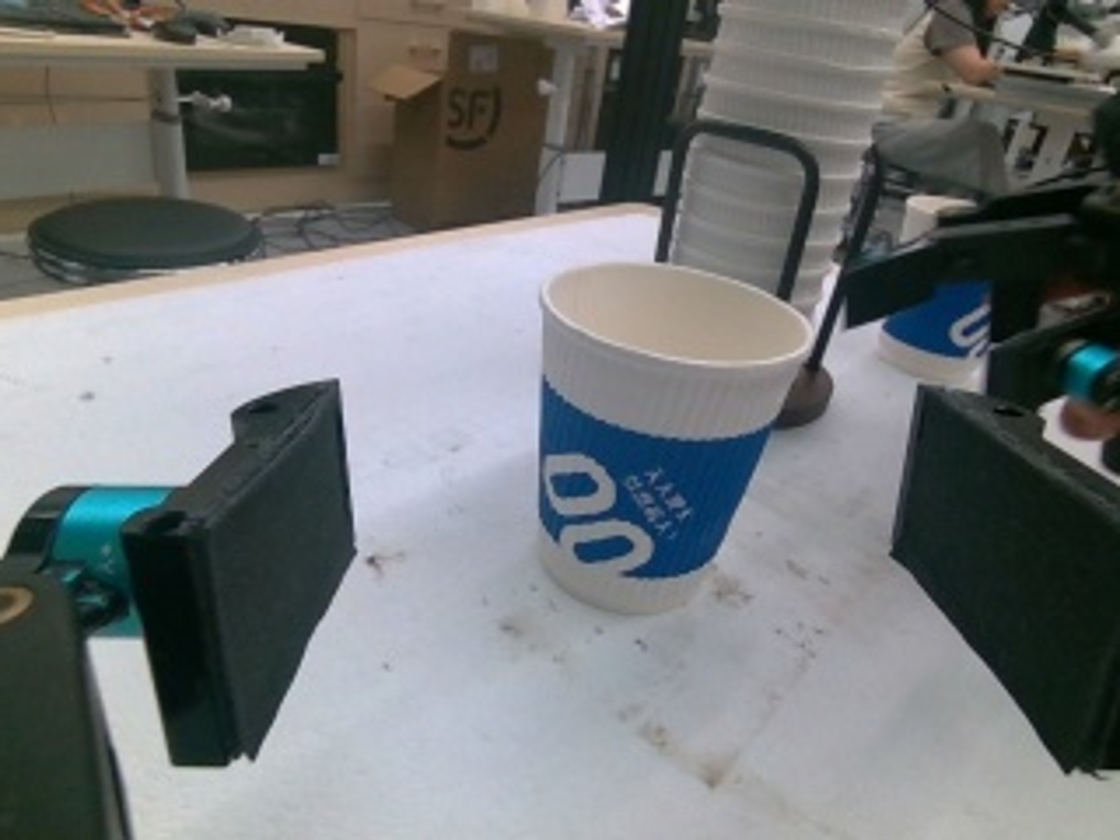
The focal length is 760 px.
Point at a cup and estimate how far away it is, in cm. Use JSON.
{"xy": [635, 393], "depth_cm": 19.4}
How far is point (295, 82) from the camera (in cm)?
263.4
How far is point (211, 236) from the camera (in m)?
1.15
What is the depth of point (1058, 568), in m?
0.08
